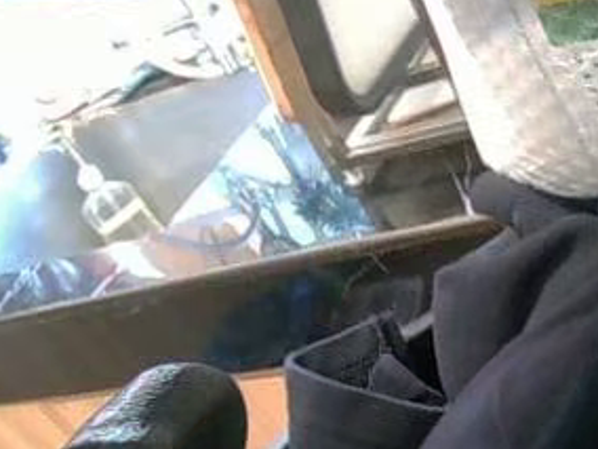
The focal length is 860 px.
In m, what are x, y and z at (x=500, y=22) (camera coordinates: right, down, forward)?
(0.065, -0.066, 0.280)

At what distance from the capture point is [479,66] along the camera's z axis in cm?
30.1

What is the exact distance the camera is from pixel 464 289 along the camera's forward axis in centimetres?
29.6

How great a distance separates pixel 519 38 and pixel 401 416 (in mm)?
129

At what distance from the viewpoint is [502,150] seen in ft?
1.087

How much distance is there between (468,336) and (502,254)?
0.102 feet

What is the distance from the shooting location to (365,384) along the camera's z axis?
30.6 cm

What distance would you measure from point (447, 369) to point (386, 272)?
0.266 metres

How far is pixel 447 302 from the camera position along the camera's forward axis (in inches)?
11.88

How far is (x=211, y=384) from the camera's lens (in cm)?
10.0

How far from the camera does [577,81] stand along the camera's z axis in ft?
0.923

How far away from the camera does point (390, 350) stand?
31.8cm

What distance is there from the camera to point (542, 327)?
0.225m

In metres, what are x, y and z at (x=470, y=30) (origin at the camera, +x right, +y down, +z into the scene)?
(0.057, -0.065, 0.290)

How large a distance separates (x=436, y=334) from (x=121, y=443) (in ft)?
0.773

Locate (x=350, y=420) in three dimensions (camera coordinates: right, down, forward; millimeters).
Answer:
(17, 64, 280)
